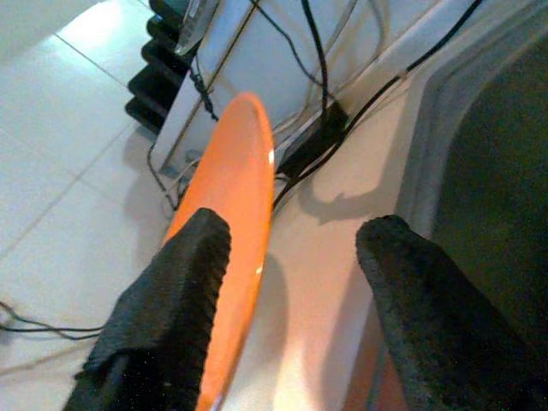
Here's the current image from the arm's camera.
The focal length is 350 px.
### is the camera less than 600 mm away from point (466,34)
yes

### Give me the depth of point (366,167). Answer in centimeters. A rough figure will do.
The camera is 37 cm from point (366,167).

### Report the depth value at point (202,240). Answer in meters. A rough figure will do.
It's about 0.08 m away.

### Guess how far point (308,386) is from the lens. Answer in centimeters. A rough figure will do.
Its depth is about 24 cm.

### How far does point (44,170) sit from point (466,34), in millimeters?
Close to 792 mm.

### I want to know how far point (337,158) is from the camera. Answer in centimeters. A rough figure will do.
I'd estimate 45 cm.

